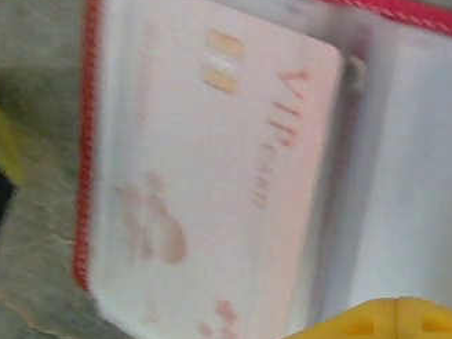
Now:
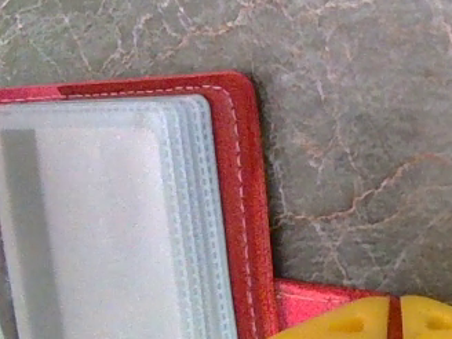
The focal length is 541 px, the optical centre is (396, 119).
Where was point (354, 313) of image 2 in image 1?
moved
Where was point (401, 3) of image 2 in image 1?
out of view
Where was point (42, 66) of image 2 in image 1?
out of view
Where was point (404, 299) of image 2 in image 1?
on the gripper
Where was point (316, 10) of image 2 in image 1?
out of view
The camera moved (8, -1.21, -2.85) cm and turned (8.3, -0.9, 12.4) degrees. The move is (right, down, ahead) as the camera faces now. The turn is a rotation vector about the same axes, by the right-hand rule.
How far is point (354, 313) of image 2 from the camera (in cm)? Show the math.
Match in image 1: it moved, so can't triangulate
Depth ~ 8.3 cm
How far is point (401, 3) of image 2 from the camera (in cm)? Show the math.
Match in image 1: out of view, so can't triangulate
Depth ~ 8.7 cm
